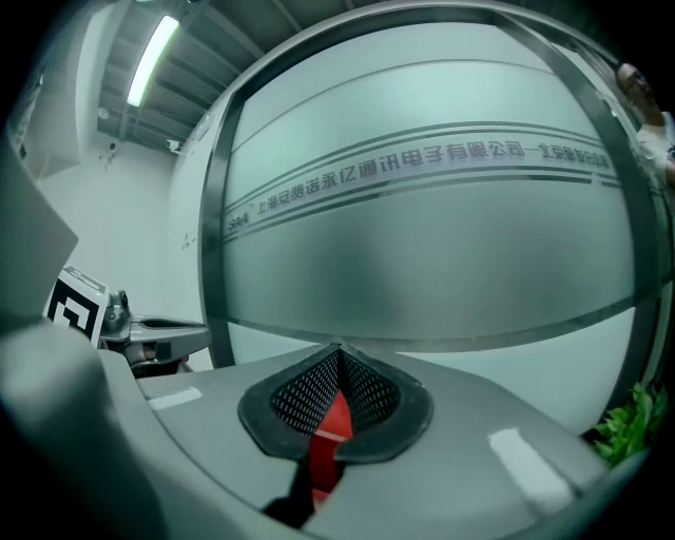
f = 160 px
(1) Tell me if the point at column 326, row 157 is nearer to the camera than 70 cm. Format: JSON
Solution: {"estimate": true}
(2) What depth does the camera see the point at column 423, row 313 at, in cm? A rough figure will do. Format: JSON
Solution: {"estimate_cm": 36}
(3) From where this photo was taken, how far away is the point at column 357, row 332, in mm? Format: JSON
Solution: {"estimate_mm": 437}
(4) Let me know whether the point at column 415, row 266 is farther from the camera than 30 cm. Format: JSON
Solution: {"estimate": true}
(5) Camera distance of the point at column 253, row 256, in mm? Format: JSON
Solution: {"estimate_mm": 636}
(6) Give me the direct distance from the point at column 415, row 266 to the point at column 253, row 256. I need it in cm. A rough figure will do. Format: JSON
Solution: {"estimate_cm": 62}
